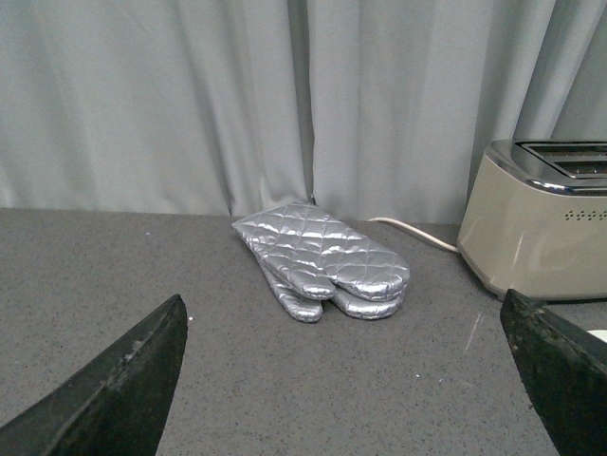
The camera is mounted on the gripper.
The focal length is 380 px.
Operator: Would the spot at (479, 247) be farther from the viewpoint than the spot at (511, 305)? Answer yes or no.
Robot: Yes
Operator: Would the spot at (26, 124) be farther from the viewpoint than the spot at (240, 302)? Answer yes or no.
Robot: Yes
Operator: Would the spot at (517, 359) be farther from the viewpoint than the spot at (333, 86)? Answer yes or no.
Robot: No
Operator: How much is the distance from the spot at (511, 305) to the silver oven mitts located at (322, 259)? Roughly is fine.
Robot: 44 cm
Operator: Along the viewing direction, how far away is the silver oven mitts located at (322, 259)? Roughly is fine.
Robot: 53 cm
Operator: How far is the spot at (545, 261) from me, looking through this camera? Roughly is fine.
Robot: 47 cm
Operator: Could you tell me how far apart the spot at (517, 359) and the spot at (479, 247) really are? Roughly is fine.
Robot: 48 cm
